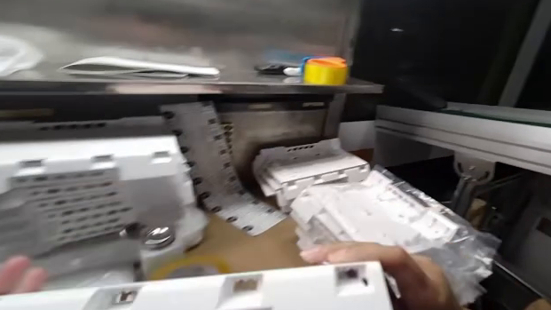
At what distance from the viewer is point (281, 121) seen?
0.759 metres

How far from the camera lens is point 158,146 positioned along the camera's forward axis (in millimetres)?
491

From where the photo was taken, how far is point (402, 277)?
0.623 feet

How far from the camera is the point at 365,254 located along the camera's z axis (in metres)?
0.199

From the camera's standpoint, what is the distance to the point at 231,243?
2.026 feet

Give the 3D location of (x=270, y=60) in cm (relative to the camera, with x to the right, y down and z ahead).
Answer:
(-1.4, -29.0, 63.8)

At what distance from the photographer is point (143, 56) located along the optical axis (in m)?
0.579

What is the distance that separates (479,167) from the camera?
0.582 m

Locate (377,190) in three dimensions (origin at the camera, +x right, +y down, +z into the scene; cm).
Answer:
(19.9, 9.5, 54.4)

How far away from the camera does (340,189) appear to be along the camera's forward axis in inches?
21.82

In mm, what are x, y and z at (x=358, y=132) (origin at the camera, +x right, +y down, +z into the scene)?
(300, -101, 982)

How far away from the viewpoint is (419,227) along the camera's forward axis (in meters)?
0.433

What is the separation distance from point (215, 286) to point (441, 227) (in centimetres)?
37.5
